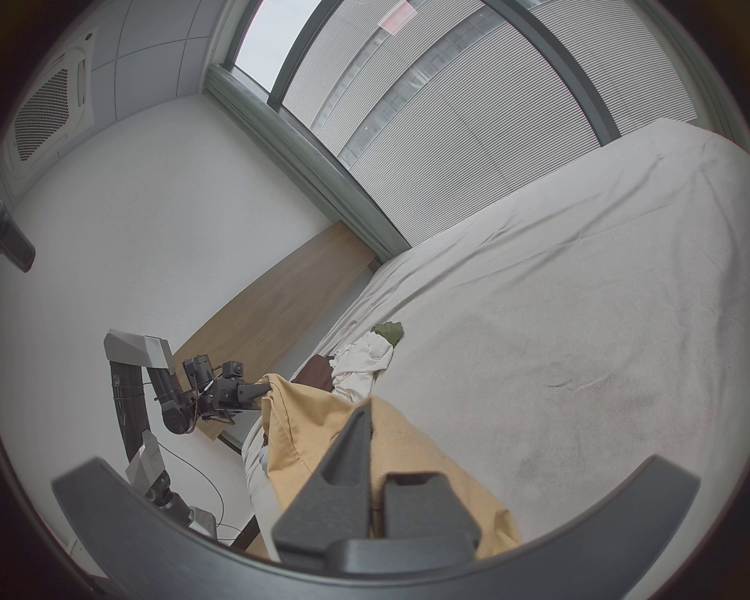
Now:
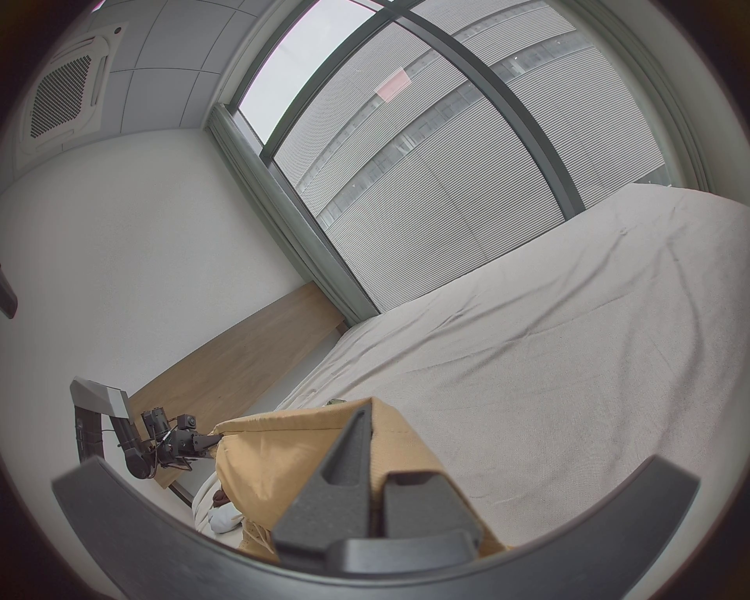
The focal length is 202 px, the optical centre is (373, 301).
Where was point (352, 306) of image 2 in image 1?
[383, 242]
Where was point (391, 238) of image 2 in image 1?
[419, 166]
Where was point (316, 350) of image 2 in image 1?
[351, 288]
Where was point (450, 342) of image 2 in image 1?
[498, 255]
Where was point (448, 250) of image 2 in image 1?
[481, 176]
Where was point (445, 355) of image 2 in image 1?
[493, 266]
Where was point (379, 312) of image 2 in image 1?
[410, 246]
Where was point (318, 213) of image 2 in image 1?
[337, 153]
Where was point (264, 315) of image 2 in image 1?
[297, 258]
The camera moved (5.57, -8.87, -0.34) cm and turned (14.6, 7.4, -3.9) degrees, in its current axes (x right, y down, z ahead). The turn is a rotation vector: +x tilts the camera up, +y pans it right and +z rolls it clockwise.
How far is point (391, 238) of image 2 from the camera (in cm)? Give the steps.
Same point in image 1: (419, 166)
Lens distortion: too large to triangulate
Depth ≈ 125.8 cm
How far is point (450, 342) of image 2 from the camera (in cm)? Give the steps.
Same point in image 1: (498, 255)
Lens distortion: too large to triangulate
Depth ≈ 54.7 cm
